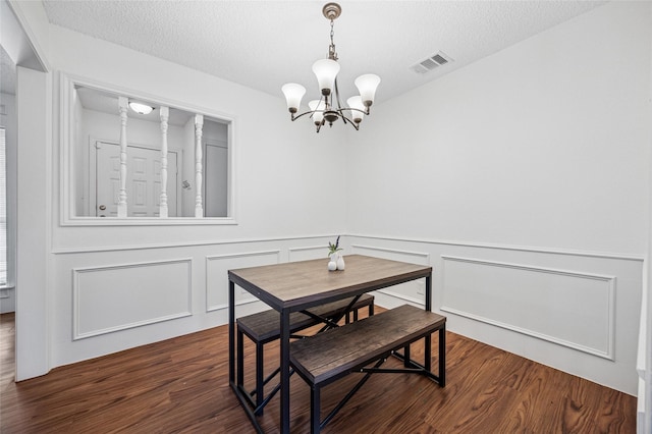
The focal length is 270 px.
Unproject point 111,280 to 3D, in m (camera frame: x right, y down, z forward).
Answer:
(-1.86, 0.55, 2.34)

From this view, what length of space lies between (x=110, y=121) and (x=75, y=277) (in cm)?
289

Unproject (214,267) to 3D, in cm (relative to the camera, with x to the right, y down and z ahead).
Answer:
(-119, 54, 288)

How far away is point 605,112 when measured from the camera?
1906mm

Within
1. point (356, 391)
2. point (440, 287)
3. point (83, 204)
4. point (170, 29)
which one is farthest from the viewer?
point (83, 204)

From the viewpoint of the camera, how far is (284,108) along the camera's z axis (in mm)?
3393

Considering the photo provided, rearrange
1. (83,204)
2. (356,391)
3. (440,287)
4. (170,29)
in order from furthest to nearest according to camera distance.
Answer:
(83,204) > (440,287) > (170,29) > (356,391)

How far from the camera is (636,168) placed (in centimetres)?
180

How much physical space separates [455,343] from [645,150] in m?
2.00

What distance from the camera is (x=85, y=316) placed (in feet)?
7.27

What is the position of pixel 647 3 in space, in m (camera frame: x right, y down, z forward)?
(2.08, -1.38, 1.74)

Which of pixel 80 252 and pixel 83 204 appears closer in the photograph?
pixel 80 252

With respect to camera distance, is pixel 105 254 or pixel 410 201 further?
pixel 410 201

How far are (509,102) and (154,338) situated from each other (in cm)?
390

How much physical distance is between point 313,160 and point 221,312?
219 cm

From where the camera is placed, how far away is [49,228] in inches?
80.4

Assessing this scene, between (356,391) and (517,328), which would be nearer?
(356,391)

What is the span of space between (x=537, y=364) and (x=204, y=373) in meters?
2.65

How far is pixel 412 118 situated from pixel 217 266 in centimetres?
277

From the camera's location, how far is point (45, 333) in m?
2.00

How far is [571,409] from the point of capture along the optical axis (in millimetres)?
1687

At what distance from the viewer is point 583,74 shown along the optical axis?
2.00m

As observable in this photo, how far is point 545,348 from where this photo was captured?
2.18 metres
